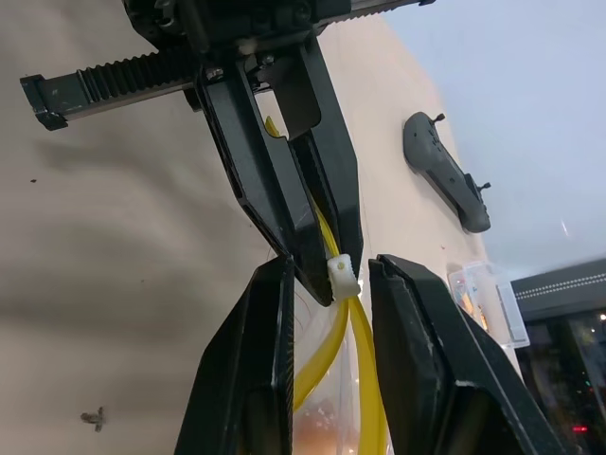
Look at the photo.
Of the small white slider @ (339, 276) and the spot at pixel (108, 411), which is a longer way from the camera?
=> Probably the spot at pixel (108, 411).
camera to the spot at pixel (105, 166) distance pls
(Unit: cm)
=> About 16.1 centimetres.
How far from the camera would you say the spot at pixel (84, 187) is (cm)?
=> Its depth is about 15.1 centimetres.
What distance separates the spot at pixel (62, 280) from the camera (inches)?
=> About 5.3 inches from the camera.
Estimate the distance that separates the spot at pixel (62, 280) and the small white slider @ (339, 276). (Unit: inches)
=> approx 4.0 inches
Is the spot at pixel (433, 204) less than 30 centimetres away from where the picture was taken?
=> no
